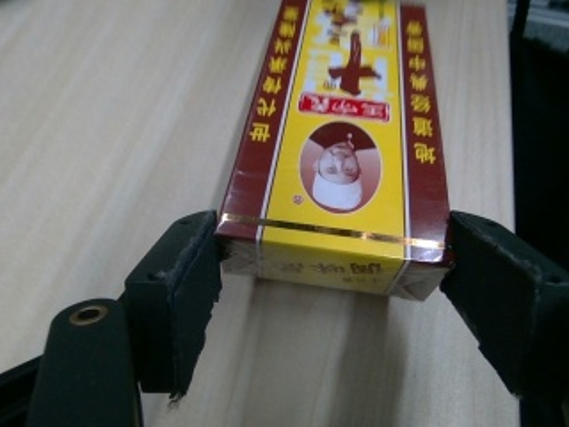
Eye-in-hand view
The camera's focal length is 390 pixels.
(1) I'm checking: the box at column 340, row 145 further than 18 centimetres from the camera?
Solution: no
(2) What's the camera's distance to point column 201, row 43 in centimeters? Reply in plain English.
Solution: I'd say 17.9 centimetres.
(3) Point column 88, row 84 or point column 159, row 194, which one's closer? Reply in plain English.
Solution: Looks like point column 159, row 194.
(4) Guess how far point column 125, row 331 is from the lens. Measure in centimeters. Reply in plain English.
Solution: I'd say 6.2 centimetres.
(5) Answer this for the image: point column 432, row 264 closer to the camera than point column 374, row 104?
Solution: yes
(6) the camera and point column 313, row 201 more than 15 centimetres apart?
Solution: no
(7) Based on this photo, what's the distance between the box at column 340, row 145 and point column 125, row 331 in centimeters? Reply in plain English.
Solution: Best guess: 6.5 centimetres.
